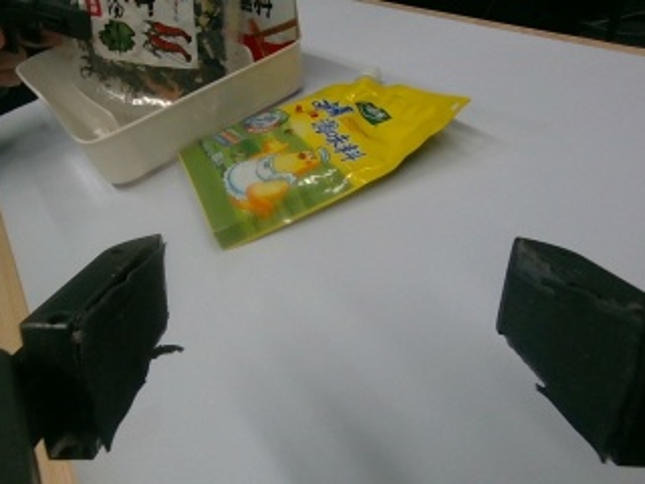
Work out how far pixel (297, 299) is from the camera's viewpoint.
About 252mm
Please compare pixel (448, 267) and the yellow pouch at (315, 152) and say which is nearer to the camera.
Pixel (448, 267)
Please tell me the depth of pixel (323, 402) as seen from the camera.
About 207mm
distance from the yellow pouch at (315, 152) to pixel (105, 208)?
About 179mm
